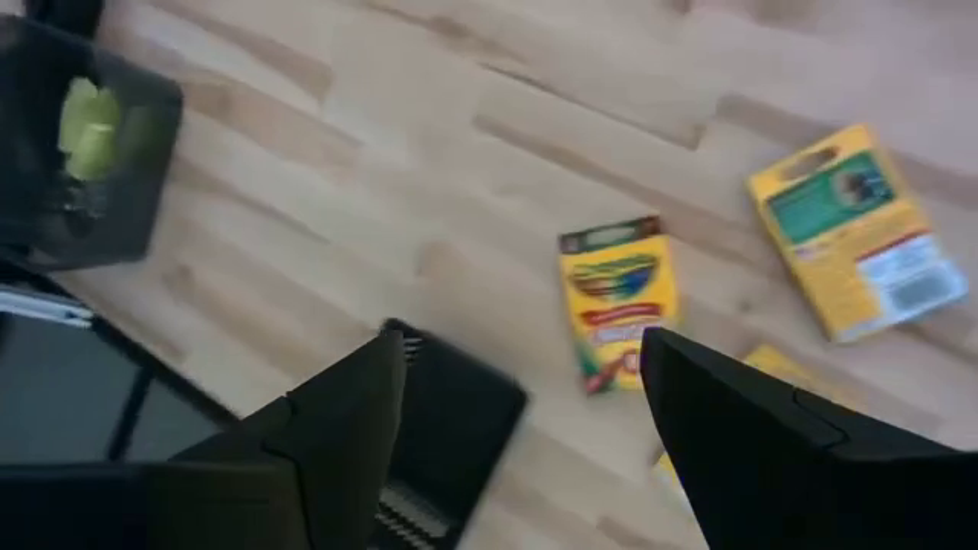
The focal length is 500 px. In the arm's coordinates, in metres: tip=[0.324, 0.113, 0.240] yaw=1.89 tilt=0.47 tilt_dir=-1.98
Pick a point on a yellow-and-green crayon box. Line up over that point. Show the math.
Yellow-and-green crayon box: pixel (616, 260)
Spot straight below the gripper: (633, 287)
Offset right in the picture ≈ -0.012 m
Offset up in the picture ≈ 0.018 m
Picture right, in the arm's axes = (cos(yaw), sin(yaw)) = (cos(1.89), sin(1.89)) = (-0.314, 0.949)
Picture up, in the arm's axes = (-sin(yaw), cos(yaw)) = (-0.949, -0.314)
Move = offset right × picture right + offset up × picture up = -0.012 × (-0.314, 0.949) + 0.018 × (-0.949, -0.314) = (-0.013, -0.017) m
Target = tip + move = (0.324, 0.113) + (-0.013, -0.017) = (0.311, 0.096) m
Distance to move = √((-0.013)² + (-0.017)²) = 0.021 m
Lined up already (within 0.02 m)? 0.021 ≥ 0.02, so no
